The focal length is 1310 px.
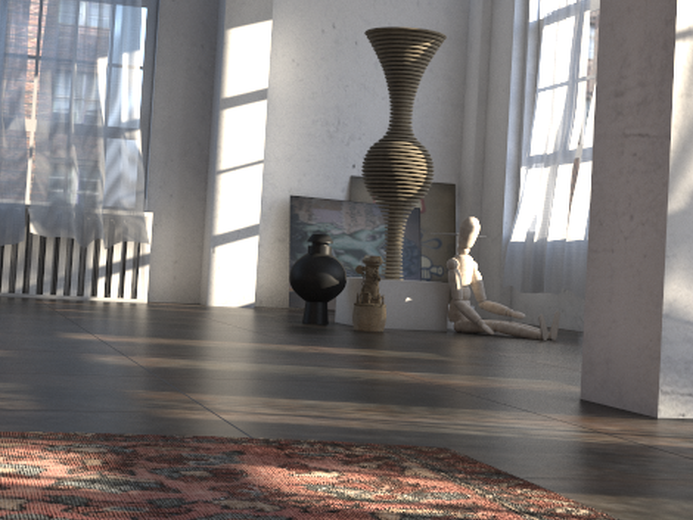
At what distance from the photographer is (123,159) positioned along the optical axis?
12.1 metres

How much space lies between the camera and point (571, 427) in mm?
3949

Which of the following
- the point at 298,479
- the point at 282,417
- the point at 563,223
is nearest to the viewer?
the point at 298,479

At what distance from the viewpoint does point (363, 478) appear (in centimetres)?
272

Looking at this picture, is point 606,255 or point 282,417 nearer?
point 282,417

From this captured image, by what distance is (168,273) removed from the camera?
1285cm

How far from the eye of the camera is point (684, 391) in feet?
14.5

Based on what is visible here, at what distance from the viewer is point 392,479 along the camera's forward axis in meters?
2.74

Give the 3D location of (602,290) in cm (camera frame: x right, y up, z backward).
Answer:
(95, -11, -480)

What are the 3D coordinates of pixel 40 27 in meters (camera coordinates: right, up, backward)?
(-2.91, 2.22, -12.44)

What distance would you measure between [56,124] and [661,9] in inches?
336

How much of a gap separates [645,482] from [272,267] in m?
10.3

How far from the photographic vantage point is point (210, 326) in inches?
346

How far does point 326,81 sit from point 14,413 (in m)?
9.96

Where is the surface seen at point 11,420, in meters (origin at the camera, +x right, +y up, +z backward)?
(-0.87, -0.42, -3.44)

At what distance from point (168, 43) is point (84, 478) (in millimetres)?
10701

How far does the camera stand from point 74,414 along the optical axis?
11.9 ft

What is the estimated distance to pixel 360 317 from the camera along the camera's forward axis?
9210 millimetres

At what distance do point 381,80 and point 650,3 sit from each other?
896 centimetres

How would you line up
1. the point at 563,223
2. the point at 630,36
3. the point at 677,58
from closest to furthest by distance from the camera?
the point at 677,58
the point at 630,36
the point at 563,223

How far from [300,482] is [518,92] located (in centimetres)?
1061

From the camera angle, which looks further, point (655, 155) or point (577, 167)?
point (577, 167)

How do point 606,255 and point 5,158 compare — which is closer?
point 606,255
